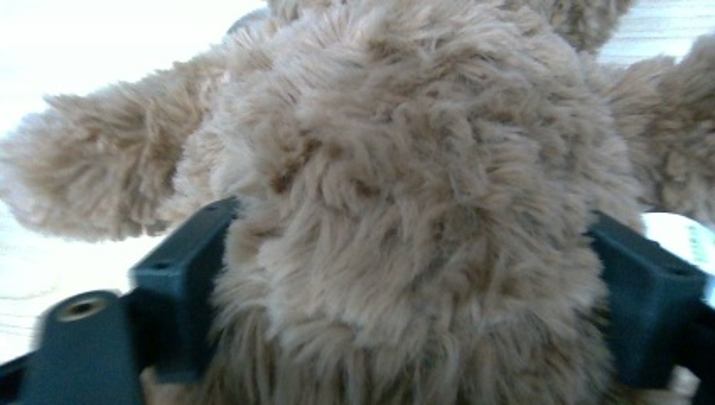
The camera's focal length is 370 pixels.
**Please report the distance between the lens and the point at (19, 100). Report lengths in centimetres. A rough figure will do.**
Approx. 27 centimetres.

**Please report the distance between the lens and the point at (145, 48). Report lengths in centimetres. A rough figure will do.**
Approx. 25 centimetres.

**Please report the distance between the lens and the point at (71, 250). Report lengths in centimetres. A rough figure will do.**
Approx. 20 centimetres.

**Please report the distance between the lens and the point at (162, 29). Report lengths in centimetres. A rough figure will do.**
Approx. 26 centimetres.

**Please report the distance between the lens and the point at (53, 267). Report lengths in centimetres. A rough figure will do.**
Approx. 20 centimetres.

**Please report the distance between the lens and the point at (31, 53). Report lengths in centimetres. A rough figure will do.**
Approx. 29 centimetres.

